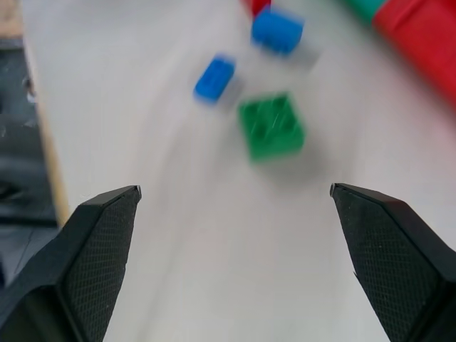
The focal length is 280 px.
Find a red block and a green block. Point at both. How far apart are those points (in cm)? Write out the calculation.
Red block: pixel (420, 26), depth ≈ 15.9 cm
Green block: pixel (273, 128), depth ≈ 15.6 cm
Offset across the image ≈ 10.4 cm
Depth offset = 15.9 - 15.6 = 0.3 cm
Total distance = sqrt(offset across the image^2 + depth offset^2) = sqrt(10.4^2 + 0.3^2) = 10.4 cm
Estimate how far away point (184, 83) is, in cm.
19.9
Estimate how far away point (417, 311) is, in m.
0.060
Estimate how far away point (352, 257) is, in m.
0.089
